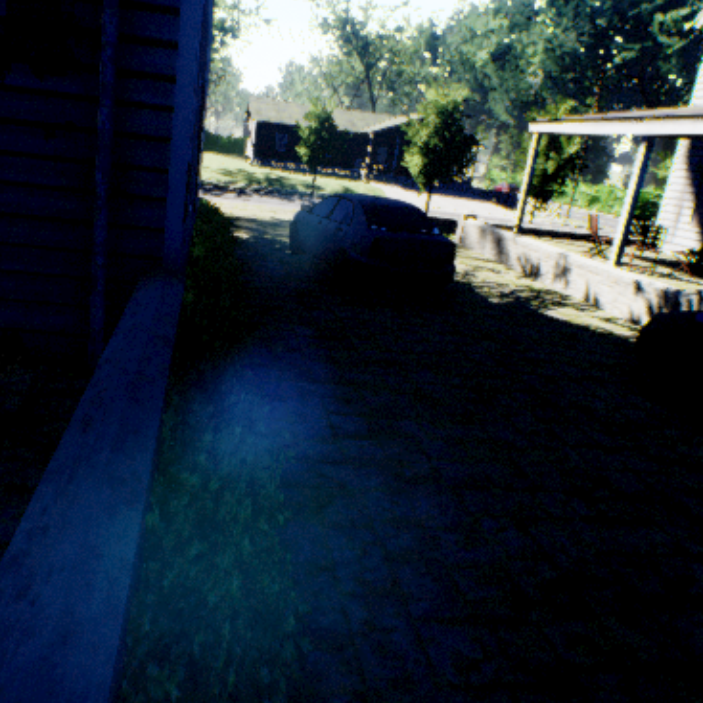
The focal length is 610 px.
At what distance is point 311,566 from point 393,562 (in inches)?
21.5

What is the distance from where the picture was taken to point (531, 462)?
578cm

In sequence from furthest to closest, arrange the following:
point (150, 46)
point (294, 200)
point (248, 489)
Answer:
point (294, 200)
point (150, 46)
point (248, 489)

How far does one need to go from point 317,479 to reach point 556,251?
11482mm

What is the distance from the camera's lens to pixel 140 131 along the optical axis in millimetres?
4440

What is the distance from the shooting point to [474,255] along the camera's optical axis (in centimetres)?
1784

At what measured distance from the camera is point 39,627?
4.50 ft

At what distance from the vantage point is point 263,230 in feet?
55.1

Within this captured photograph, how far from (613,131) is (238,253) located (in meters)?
9.58

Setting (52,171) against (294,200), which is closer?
(52,171)

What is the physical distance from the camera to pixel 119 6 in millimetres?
4121

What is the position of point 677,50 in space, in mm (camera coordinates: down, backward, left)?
(-38470, -80870, -40816)

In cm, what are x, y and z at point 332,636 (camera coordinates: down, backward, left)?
(150, -337, 12)

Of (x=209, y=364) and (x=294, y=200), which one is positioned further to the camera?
(x=294, y=200)

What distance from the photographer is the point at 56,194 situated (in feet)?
14.6

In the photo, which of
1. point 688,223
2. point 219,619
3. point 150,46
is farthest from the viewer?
point 688,223

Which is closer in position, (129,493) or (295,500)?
(129,493)

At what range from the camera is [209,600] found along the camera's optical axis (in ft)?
8.11

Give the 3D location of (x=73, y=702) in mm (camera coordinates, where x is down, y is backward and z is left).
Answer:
(729, -1273, 585)

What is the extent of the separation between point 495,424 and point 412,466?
1.50 metres

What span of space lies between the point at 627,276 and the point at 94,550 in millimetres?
12360

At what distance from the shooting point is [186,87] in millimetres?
4396

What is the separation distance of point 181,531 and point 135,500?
102 centimetres
